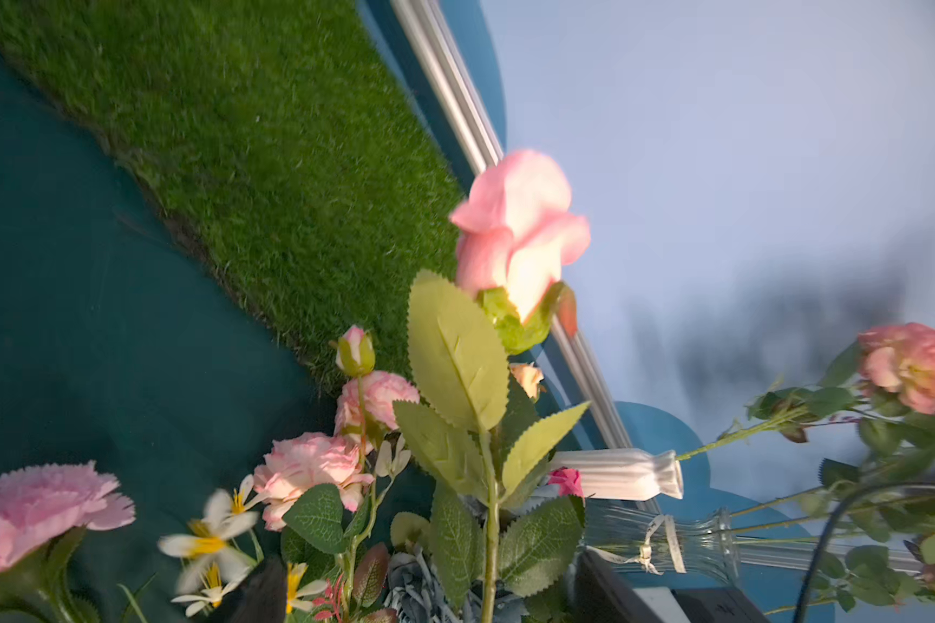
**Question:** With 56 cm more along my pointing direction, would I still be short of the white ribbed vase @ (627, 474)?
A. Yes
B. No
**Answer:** B

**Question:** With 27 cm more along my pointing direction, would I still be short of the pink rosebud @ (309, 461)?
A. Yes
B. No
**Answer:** B

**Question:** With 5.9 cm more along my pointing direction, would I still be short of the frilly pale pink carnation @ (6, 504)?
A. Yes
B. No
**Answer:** B

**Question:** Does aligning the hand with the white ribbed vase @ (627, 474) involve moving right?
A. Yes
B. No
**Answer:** A

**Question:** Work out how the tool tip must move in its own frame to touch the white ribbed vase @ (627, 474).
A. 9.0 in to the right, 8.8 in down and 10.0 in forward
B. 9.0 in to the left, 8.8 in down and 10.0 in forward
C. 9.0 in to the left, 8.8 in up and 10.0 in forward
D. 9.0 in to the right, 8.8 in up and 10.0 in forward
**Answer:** A

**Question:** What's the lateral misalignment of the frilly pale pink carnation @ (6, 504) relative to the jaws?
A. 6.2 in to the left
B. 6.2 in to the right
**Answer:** A

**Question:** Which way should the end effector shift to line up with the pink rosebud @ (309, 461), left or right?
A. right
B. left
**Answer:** B

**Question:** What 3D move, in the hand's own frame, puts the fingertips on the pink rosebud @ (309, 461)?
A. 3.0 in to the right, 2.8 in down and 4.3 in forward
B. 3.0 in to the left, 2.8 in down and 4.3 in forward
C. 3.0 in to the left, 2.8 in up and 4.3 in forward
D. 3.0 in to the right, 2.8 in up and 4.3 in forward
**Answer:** B

